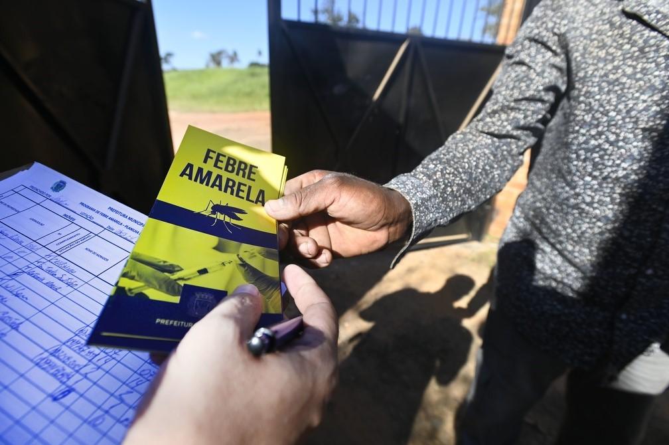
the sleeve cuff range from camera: 539 millimeters.
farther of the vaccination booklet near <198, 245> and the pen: The vaccination booklet.
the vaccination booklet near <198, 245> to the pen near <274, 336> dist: 116 millimeters.
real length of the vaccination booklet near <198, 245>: 198 millimeters.
